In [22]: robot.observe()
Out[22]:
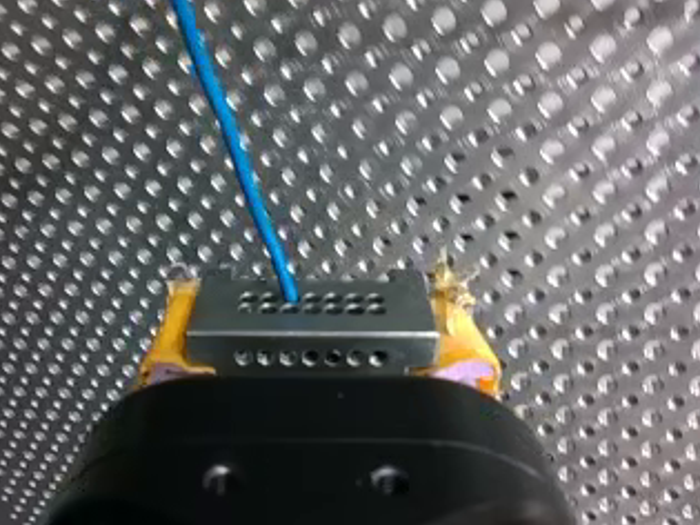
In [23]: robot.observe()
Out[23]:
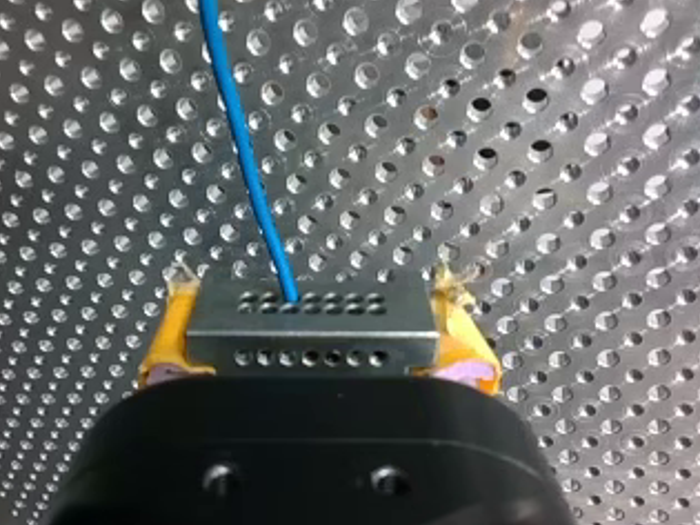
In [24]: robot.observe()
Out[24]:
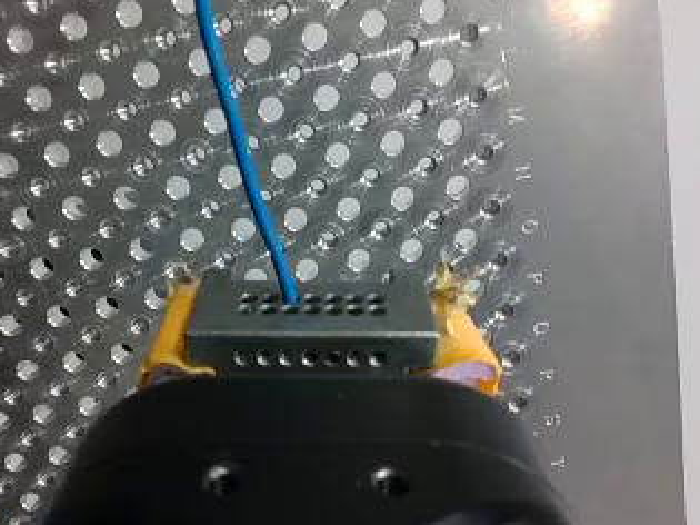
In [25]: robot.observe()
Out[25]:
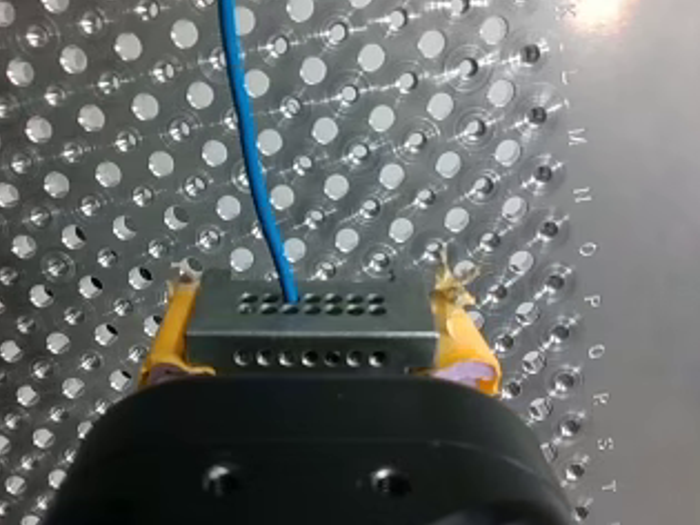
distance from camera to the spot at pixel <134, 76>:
22.8 cm
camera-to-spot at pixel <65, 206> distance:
24.2 cm
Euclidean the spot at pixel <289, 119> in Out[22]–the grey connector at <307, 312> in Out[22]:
21.2 cm
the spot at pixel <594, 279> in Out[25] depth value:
24.8 cm
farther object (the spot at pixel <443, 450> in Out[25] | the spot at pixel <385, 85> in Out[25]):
The spot at pixel <385, 85> in Out[25]
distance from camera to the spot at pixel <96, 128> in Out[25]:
23.3 cm
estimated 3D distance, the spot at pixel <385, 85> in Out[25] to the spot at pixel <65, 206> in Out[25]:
12.4 cm
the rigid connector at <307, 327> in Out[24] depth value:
11.7 cm
